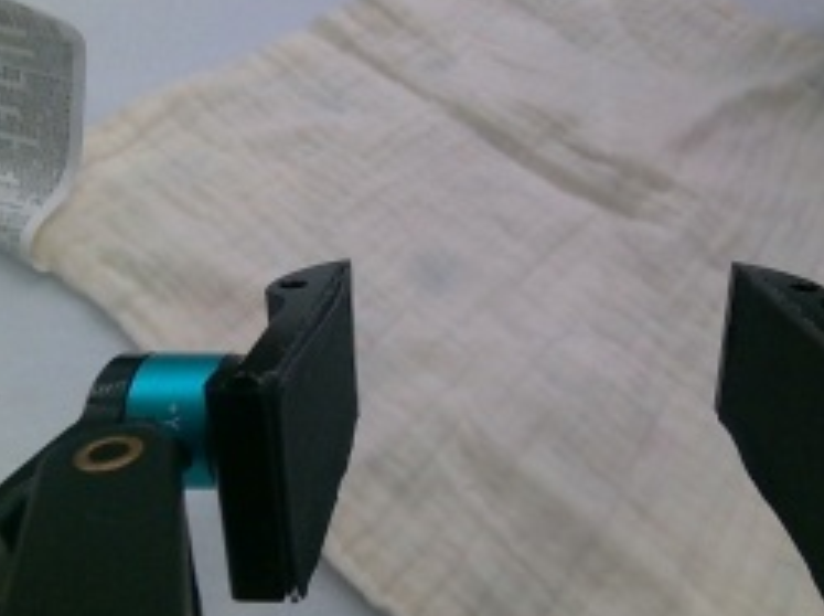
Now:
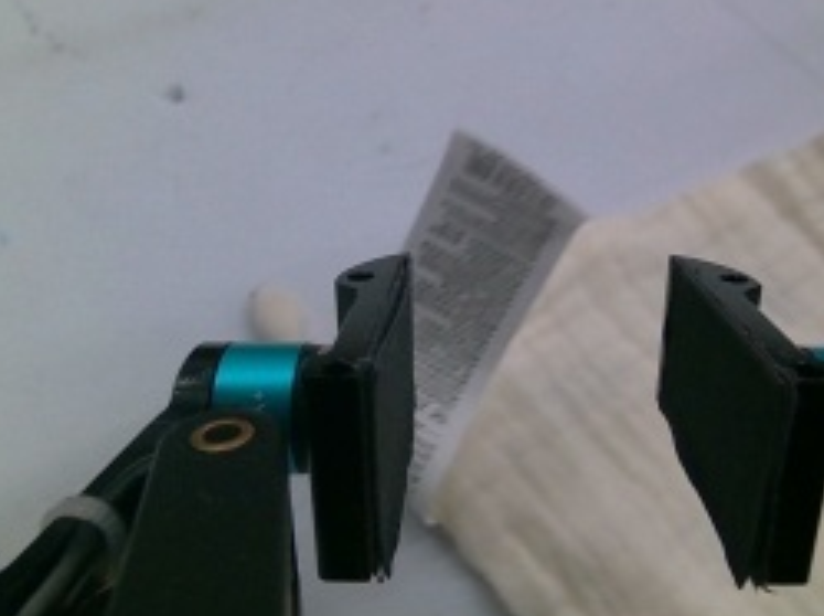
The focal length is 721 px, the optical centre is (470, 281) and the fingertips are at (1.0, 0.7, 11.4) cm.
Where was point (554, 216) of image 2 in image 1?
[68, 39]
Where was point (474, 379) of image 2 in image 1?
[65, 175]
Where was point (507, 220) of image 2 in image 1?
[41, 51]
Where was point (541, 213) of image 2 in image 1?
[59, 39]
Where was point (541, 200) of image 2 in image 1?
[50, 28]
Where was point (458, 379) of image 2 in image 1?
[53, 178]
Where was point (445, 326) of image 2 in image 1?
[36, 145]
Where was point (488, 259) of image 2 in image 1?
[42, 85]
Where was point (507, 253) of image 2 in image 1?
[52, 76]
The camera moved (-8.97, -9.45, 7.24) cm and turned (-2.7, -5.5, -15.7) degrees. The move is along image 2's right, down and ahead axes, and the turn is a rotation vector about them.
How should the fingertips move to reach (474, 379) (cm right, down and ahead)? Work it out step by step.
Same point in image 1: (65, 175)
Lens distortion: small
With the camera's turn undone = (65, 175) rotated by (2.7, 5.5, 15.7) degrees = (193, 53)
Disparity in y = 53 - 379 = -326 px
Pixels from centre = 53 - 281 = -228 px
Depth = (focal length × move down - pixels from centre × move ahead) / disparity = (721 × (-9.45) - (-228) × 7.24) / (-326) = (-6813.45 - (-1650.72)) / (-326) = -5162.73 / (-326) = 15.8 cm
Right of the camera = (x - centre x) × depth / focal length = (474 - 470) × 15.8 / 721 = 0.1 cm
Down from the camera = (y - centre y) × depth / focal length = (379 - 281) × 15.8 / 721 = 2.1 cm
Offset = (right, down, depth) - fingertips = (0.1, 2.1, 15.8) - (1.0, 0.7, 11.4) = (-0.9, 1.4, 4.4) cm
Would the fingertips close on that exact spot? no
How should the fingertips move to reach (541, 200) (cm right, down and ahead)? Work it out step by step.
Same point in image 1: (50, 28)
Lens distortion: small
With the camera's turn undone = (50, 28) rotated by (2.7, 5.5, 15.7) degrees = (215, -91)
Disparity in x = 215 - 541 = -326 px
Pixels from centre = 215 - 470 = -255 px
Depth = (focal length × move right - pixels from centre × move ahead) / disparity = (721 × (-8.97) - (-255) × 7.24) / (-326) = (-6467.37 - (-1846.2)) / (-326) = -4621.17 / (-326) = 14.2 cm
Right of the camera = (x - centre x) × depth / focal length = (541 - 470) × 14.2 / 721 = 1.4 cm
Down from the camera = (y - centre y) × depth / focal length = (200 - 281) × 14.2 / 721 = -1.6 cm
Offset = (right, down, depth) - fingertips = (1.4, -1.6, 14.2) - (1.0, 0.7, 11.4) = (0.4, -2.3, 2.8) cm
Would the fingertips close on that exact spot? no
